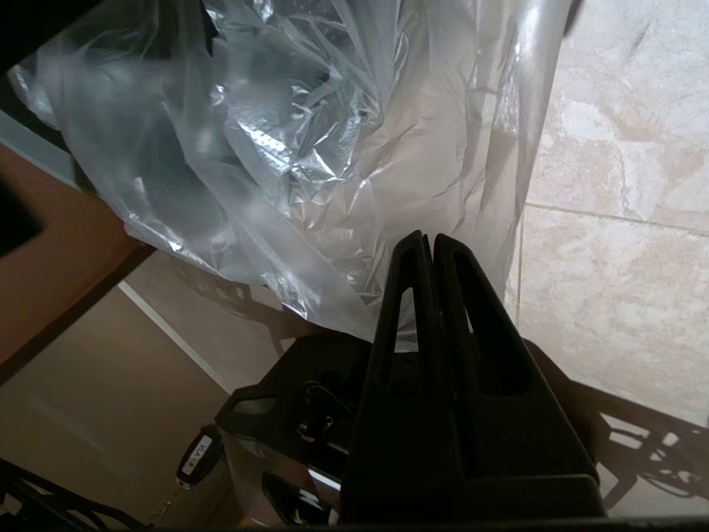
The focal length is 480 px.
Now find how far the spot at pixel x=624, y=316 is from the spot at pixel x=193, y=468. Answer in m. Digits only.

0.488

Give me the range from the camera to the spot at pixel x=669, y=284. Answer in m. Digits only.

0.416

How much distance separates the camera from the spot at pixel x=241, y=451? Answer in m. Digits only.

0.558

